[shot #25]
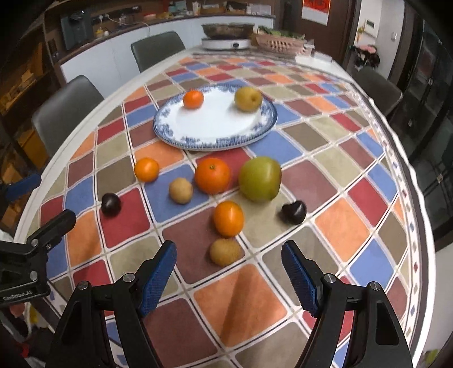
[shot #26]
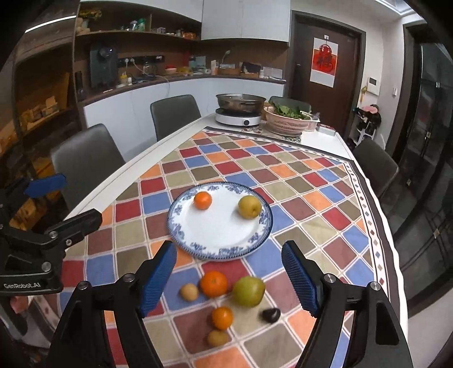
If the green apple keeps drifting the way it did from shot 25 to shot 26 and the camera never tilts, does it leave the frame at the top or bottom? bottom
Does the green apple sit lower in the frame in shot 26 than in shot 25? yes
